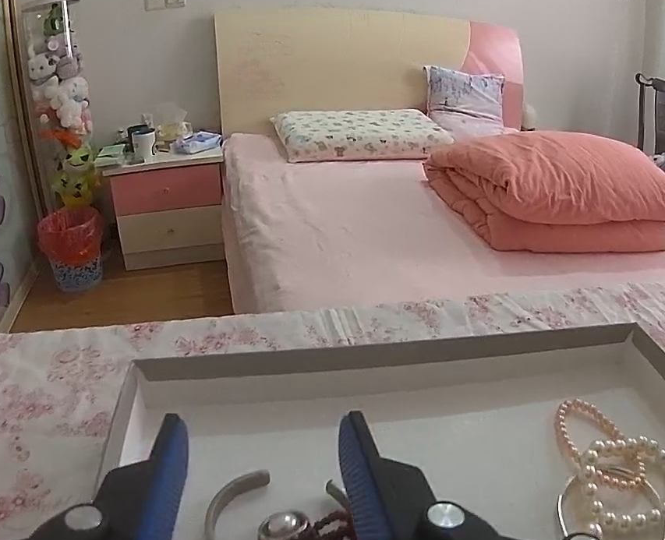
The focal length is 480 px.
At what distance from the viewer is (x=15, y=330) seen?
1468 mm

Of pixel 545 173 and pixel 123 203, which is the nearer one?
pixel 545 173

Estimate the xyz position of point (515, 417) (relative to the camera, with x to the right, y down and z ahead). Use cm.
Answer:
(10.6, 8.0, 24.9)

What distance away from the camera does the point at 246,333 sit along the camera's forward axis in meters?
0.314

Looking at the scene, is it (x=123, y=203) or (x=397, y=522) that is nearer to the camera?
(x=397, y=522)

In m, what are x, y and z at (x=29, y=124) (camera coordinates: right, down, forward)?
(-1.312, -0.685, 1.749)

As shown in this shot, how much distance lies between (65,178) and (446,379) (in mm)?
1912

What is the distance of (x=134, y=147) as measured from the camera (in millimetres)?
1738

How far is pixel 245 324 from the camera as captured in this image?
32.4 cm

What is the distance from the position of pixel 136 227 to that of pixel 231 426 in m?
1.728

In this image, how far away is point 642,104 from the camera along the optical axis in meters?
2.017

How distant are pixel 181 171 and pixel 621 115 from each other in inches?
103.94

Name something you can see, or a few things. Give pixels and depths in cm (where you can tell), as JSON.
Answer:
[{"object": "silver cuff bangle", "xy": [219, 504]}, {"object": "nightstand", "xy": [164, 208], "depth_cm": 177.7}, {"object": "silver ring", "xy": [282, 531]}, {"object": "white pearl bracelet", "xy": [628, 488]}, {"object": "pink pearl bracelet", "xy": [574, 425]}, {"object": "pink bed", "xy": [383, 238], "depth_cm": 118.2}]

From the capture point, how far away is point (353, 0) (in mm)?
1918

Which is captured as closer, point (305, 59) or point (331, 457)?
point (331, 457)

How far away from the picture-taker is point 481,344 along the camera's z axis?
0.266 meters

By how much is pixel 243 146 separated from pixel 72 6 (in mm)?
953

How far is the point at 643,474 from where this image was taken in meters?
0.207
